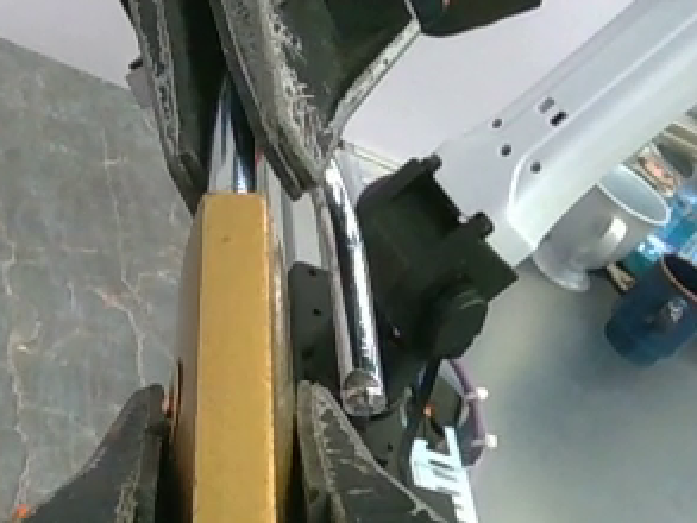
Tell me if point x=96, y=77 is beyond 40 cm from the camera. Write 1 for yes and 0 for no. 1
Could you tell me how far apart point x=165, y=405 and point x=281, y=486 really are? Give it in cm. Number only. 3.4
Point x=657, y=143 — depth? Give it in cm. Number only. 132.9
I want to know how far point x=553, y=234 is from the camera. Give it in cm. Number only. 84.4
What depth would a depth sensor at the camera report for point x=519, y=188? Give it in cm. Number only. 48.4
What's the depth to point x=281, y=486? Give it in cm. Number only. 10.5
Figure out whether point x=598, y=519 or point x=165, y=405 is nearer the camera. point x=165, y=405
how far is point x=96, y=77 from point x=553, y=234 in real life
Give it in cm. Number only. 41.4
